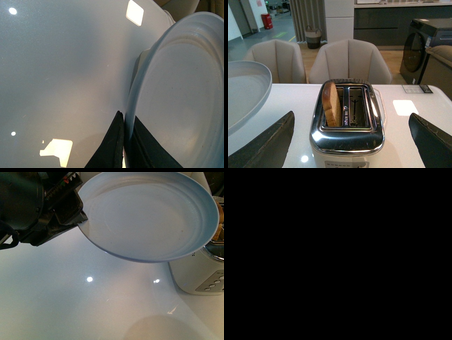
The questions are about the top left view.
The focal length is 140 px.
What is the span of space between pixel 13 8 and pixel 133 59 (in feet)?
1.15

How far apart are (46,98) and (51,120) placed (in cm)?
5.1

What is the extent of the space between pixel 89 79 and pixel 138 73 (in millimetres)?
310

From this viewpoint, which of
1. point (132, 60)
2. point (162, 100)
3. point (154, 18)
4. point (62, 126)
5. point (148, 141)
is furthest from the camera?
point (154, 18)

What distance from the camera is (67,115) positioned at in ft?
1.14

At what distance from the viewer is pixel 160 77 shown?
0.413 ft

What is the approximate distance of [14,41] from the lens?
0.975 feet

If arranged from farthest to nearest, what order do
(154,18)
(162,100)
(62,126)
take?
(154,18) → (62,126) → (162,100)

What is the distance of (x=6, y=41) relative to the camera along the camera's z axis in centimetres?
28.9

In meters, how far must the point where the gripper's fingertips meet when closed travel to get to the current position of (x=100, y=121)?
0.31

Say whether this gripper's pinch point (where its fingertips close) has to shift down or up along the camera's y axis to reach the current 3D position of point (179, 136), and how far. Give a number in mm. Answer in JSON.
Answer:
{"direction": "down", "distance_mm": 33}

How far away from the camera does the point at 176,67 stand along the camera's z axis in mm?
137

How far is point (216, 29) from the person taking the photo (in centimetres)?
14.1

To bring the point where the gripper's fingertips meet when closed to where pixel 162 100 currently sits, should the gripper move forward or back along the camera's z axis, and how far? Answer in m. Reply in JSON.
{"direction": "forward", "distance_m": 0.028}

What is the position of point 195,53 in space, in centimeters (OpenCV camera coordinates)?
(9.1, -3.5, 15.0)

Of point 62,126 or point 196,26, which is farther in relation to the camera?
point 62,126

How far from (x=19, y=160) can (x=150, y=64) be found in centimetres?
33.6

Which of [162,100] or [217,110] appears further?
[217,110]

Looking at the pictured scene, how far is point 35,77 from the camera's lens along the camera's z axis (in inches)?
12.38

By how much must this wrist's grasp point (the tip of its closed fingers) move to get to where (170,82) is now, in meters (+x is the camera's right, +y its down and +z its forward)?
(0.048, -0.025, 0.032)

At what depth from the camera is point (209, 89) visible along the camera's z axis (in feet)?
0.56

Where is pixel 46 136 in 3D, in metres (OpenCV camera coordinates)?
(-0.149, 0.115, 0.317)

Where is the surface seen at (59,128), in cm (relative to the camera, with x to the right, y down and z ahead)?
(-12.6, 10.2, 33.4)

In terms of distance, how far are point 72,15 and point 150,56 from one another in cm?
36.5

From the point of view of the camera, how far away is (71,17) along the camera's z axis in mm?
378

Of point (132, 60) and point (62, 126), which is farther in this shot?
point (132, 60)

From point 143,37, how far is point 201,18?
1.383 ft
